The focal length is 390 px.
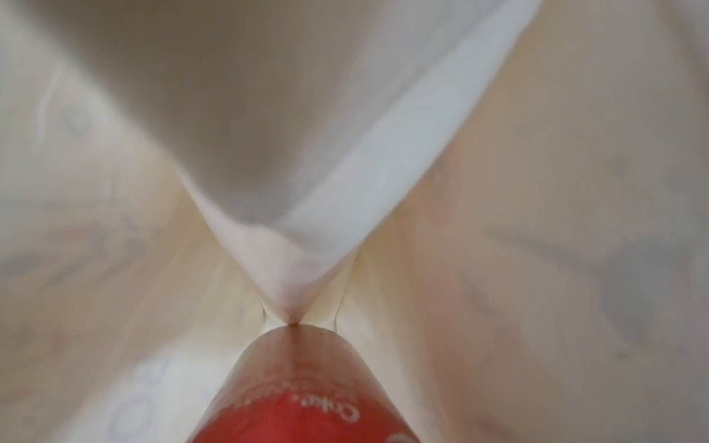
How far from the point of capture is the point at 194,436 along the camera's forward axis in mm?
71

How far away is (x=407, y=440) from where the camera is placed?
76 mm

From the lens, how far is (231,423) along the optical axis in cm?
6.8

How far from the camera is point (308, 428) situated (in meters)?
0.066
